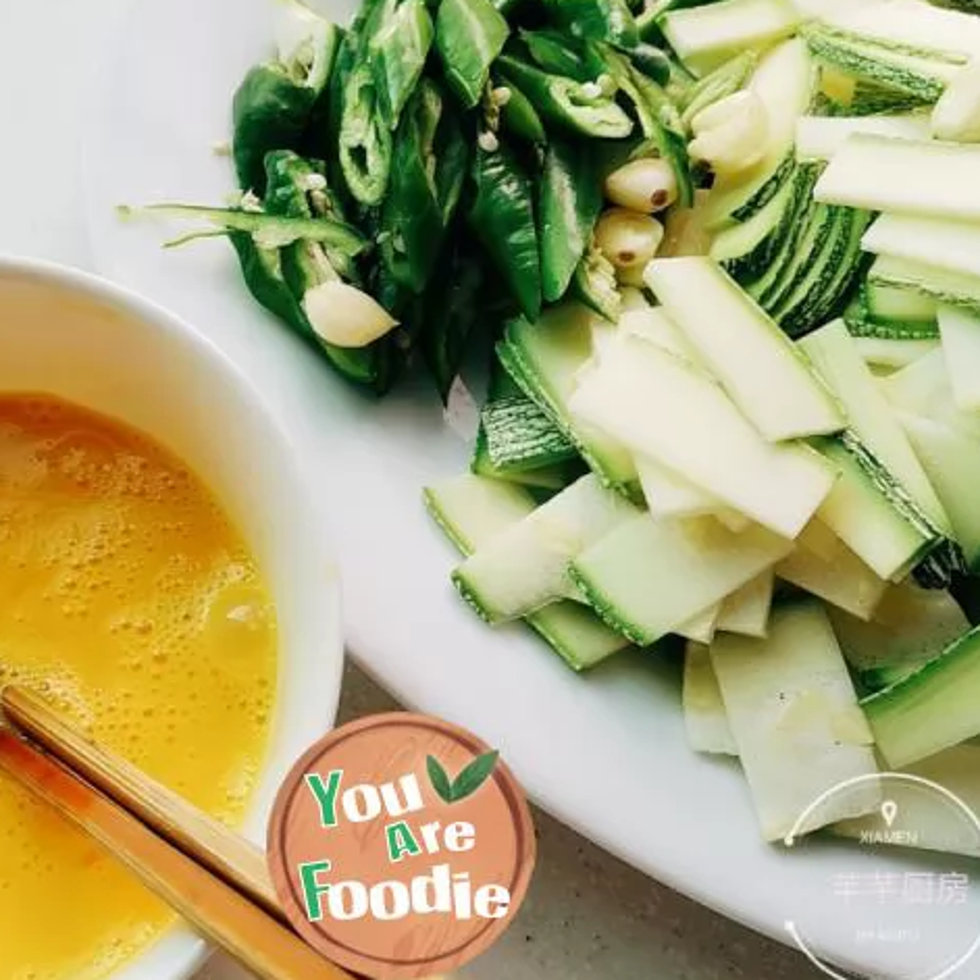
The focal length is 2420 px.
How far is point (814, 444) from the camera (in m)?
0.537
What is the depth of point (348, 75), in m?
0.600
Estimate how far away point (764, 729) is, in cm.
52.0
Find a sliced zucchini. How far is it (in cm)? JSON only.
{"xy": [700, 435], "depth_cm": 53.3}
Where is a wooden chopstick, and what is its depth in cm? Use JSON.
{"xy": [182, 852], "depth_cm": 43.8}
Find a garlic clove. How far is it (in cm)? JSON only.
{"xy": [346, 315], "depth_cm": 56.0}
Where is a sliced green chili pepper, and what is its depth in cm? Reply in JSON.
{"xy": [265, 227], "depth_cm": 57.0}
